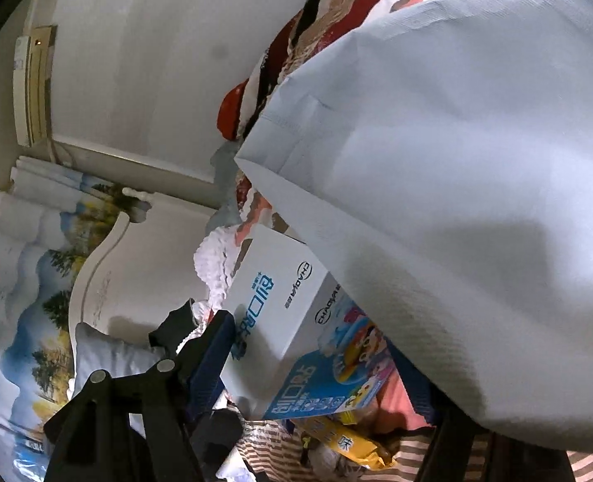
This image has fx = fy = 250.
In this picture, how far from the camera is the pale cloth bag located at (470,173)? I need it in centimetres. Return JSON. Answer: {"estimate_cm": 13.7}
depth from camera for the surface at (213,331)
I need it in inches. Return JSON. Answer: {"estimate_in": 3.7}
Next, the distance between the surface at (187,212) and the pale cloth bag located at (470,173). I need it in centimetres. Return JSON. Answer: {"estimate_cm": 153.8}
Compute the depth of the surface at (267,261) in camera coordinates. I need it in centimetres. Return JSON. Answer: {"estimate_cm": 11.4}
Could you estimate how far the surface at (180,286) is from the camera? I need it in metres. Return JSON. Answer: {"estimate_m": 1.188}
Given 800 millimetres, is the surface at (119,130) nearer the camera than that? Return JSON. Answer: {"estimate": false}
